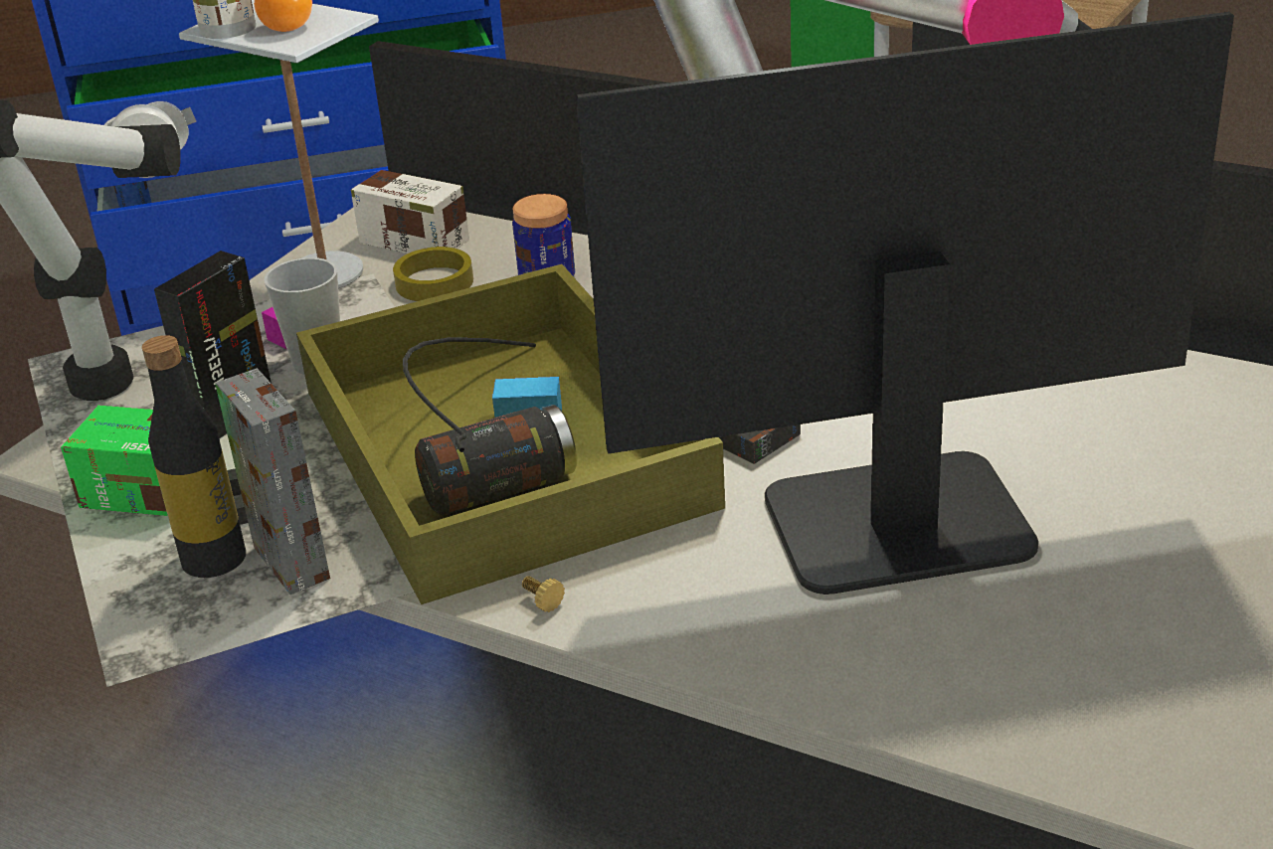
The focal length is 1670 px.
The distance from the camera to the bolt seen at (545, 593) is 4.7 feet.
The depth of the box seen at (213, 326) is 5.5 feet.
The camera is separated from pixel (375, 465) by 5.0 feet.
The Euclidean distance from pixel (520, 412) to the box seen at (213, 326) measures 1.1 feet.
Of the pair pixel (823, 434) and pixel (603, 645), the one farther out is pixel (823, 434).
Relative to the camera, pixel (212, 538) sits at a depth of 4.9 feet.
